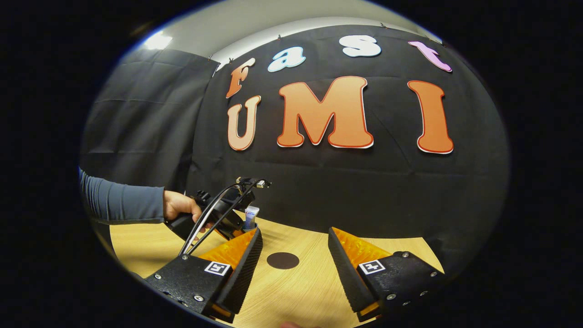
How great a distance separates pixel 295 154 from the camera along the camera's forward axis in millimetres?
541

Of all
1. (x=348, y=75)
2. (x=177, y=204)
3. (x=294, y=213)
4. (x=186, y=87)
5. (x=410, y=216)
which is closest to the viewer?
(x=177, y=204)

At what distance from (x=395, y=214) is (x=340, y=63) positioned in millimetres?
666

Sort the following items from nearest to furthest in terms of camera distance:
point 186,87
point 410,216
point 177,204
point 177,204 < point 410,216 < point 186,87

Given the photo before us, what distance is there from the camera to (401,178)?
350 millimetres

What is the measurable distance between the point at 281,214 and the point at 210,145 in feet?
2.187

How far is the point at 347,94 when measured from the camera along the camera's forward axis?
41.0 centimetres

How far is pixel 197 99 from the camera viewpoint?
807mm

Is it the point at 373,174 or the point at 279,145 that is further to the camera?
the point at 279,145

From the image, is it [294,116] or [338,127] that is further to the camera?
[294,116]

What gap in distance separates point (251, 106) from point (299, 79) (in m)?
0.282

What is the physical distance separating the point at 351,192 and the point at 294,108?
407mm

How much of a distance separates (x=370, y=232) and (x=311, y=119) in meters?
0.509

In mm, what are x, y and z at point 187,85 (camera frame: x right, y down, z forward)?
(-793, -706, 701)

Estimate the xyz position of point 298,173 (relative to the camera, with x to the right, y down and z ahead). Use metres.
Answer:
(0.021, 0.025, 0.541)

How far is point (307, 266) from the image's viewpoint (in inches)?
12.41

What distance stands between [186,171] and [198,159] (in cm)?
14.0

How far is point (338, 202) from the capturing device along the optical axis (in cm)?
47.3

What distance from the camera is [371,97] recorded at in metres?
0.368

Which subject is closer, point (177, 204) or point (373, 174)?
point (177, 204)

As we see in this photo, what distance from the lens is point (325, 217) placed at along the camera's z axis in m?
0.504

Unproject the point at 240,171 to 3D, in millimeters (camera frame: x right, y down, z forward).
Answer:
(-266, 19, 707)

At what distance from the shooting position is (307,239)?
18.94 inches
